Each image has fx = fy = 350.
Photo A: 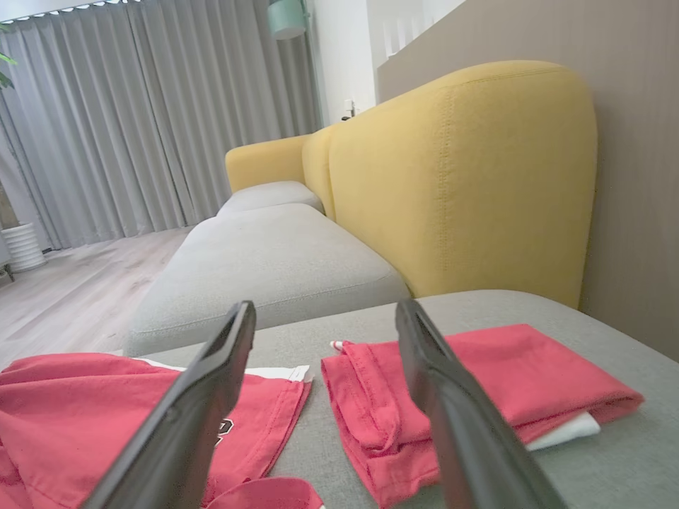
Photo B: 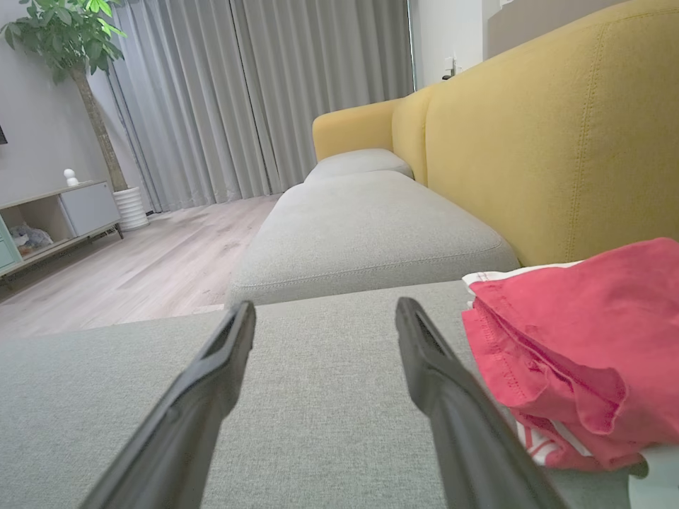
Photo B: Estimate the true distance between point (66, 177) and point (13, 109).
approx. 0.53m
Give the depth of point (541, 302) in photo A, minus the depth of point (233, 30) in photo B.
-2.83m
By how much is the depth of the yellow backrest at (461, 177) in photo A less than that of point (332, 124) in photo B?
2.23m
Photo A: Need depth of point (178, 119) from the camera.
approx. 3.34m
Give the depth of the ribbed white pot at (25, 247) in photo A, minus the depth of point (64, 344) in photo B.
2.21m
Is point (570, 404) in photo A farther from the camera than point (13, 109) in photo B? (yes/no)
no
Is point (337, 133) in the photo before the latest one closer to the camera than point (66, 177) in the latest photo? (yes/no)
yes
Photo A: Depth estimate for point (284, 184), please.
approx. 2.53m
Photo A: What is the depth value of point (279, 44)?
approx. 3.37m
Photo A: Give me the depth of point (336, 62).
approx. 2.49m
